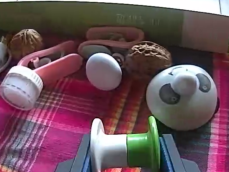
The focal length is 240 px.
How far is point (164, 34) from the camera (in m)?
0.179
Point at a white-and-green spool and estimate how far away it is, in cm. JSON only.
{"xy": [124, 147], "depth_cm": 10.5}
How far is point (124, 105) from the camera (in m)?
0.154
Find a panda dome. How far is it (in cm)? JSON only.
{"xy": [183, 96], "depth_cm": 13.3}
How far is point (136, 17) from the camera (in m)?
0.173
